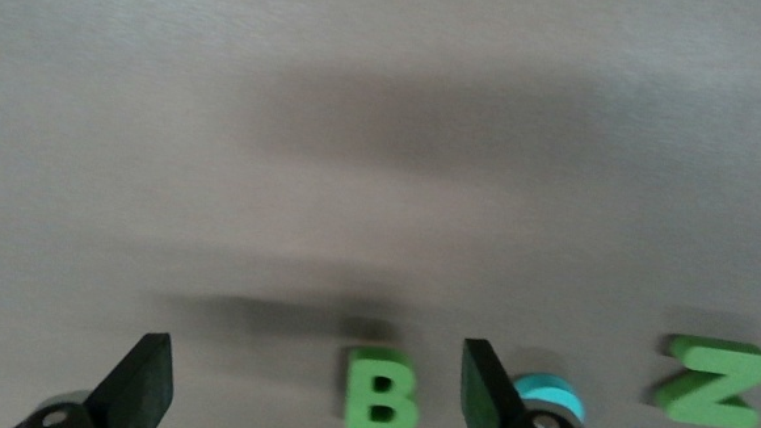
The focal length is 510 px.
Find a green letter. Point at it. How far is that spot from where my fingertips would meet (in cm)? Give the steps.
Where the fingertips would meet: at (317, 363), depth ≈ 16.4 cm
Green letter: at (381, 408), depth ≈ 18.5 cm
Ahead = object depth - fingertip depth = 18.5 - 16.4 = 2.1 cm
Right of the fingertips ≈ 2.2 cm
Down from the fingertips ≈ 2.5 cm
Straight-line distance = √(ahead² + right² + down²) = √(2.1² + 2.2² + 2.5²) = 3.9 cm
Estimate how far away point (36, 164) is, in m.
0.166
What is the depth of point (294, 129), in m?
0.162
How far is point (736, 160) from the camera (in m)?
0.162
